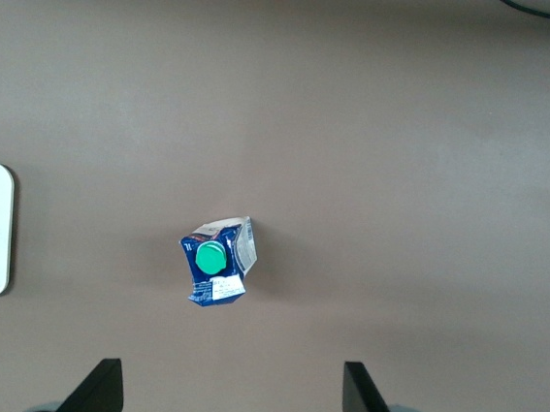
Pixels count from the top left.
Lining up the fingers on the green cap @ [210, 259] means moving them 4.2 cm left and 0.4 cm up.
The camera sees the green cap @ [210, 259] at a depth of 40.8 cm.
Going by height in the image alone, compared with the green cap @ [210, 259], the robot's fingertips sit lower.
